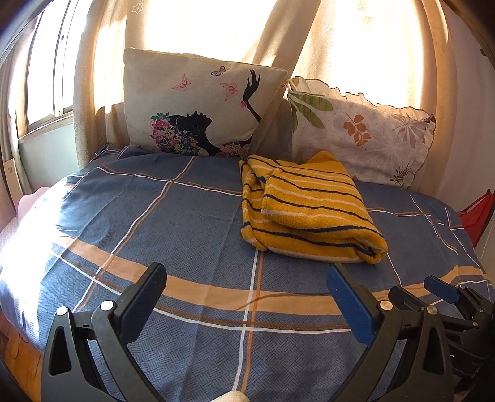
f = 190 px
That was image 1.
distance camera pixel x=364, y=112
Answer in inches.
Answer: Somewhere near 14.0 inches.
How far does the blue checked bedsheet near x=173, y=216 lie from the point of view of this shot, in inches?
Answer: Maybe 10.8 inches.
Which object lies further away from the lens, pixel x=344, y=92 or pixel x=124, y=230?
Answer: It would be pixel x=344, y=92.
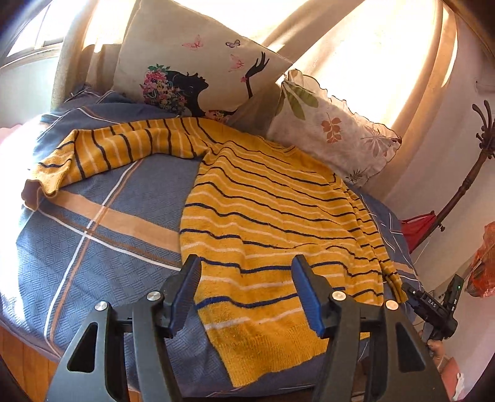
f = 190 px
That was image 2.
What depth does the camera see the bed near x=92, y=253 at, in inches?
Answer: Somewhere near 5.3 inches.
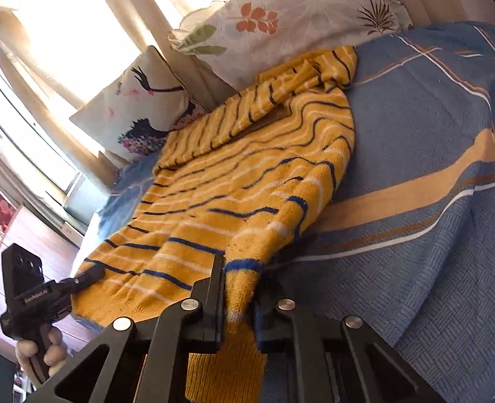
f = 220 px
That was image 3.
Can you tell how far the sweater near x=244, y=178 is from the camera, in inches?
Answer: Maybe 9.3 inches.
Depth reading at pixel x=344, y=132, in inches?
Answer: The depth is 7.3 inches.
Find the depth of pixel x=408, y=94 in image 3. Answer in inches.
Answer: Around 6.8 inches.
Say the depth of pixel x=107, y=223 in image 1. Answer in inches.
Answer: The camera is 9.4 inches from pixel x=107, y=223 in image 1.
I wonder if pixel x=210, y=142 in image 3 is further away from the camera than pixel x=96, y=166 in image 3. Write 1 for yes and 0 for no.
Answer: 0
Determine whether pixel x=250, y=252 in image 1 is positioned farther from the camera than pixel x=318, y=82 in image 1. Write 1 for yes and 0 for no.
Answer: 0
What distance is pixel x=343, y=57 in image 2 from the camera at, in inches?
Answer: I'd say 14.2 inches.
